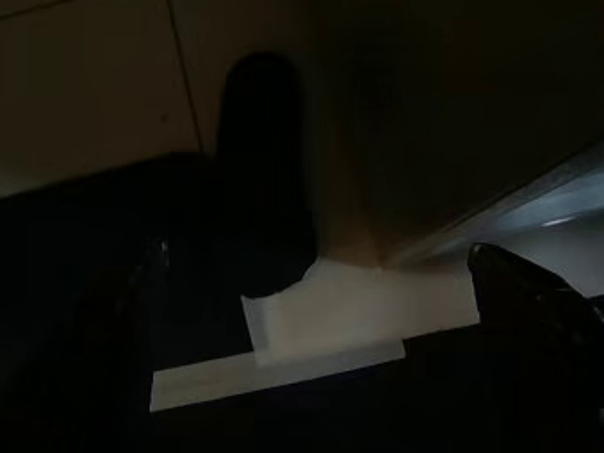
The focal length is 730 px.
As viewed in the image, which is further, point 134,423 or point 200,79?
point 200,79

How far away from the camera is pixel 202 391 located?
59.0 centimetres

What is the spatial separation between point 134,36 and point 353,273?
0.285 m

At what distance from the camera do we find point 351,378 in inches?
23.15

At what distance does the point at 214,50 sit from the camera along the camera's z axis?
2.062ft

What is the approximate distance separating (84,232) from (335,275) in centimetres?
21.6

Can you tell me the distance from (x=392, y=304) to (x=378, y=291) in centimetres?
1.5

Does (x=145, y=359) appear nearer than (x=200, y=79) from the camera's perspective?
Yes

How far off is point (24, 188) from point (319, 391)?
1.003 ft

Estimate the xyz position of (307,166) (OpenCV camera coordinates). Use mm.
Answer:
(4, -50, 611)

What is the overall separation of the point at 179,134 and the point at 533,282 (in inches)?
21.65

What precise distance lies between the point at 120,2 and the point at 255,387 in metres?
0.358

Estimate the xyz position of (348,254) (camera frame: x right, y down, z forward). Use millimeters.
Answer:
(37, 22, 602)

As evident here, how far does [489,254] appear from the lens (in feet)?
0.370

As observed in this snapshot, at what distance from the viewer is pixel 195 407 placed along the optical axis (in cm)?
58.8

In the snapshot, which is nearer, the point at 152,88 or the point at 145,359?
the point at 145,359

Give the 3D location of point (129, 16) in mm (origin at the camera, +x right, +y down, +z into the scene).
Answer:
(-156, -188, 636)

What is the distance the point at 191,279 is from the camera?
1.987ft

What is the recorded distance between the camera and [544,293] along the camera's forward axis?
94 millimetres

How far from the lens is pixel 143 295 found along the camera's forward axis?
9.7 centimetres

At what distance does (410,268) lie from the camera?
0.598 m
